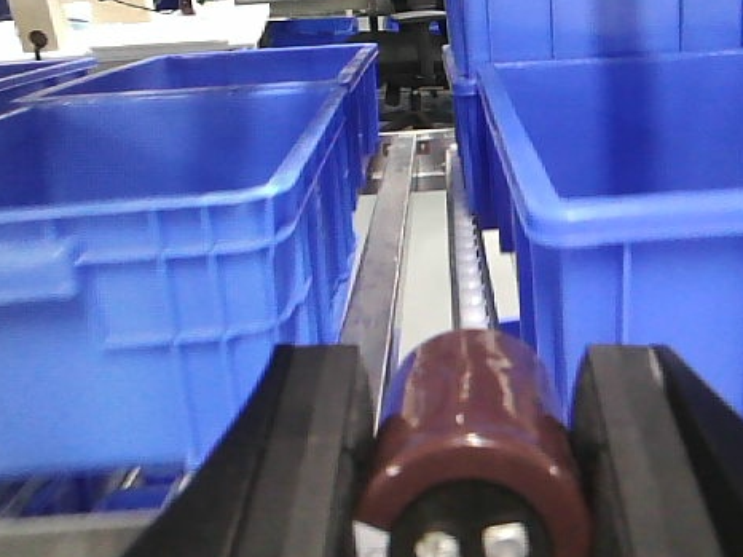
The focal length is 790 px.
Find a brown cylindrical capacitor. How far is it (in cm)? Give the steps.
Pixel: (472, 444)
Opposite edges: (372, 462), (574, 462)
Size in pixels = 574 − 372 = 202 px
True size ≈ 2.2 cm
Distance from the camera = focal length × true size ÷ size in pixels = 790 × 2.2 ÷ 202 = 8.6 cm
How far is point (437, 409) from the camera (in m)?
0.094
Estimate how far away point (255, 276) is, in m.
0.421
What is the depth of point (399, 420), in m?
0.096
